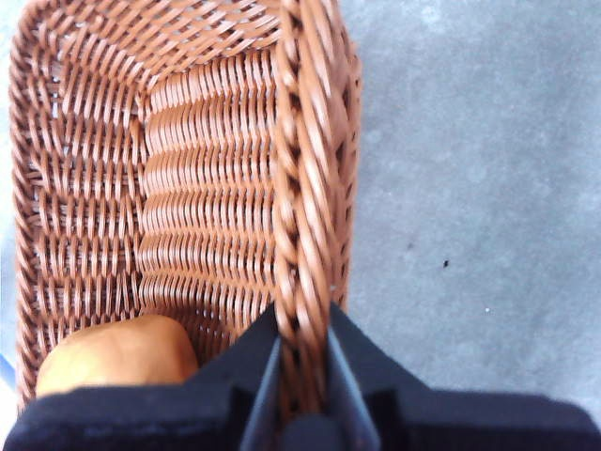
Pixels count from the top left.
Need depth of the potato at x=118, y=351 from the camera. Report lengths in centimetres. ~16.6 centimetres.
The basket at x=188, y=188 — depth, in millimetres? ~210 millimetres.
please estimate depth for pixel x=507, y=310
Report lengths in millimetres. ~246 millimetres.
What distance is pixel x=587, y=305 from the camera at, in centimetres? ~23.1 centimetres.
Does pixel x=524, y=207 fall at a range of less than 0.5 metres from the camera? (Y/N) Y.
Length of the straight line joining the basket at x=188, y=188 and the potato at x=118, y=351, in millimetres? ~82 millimetres.
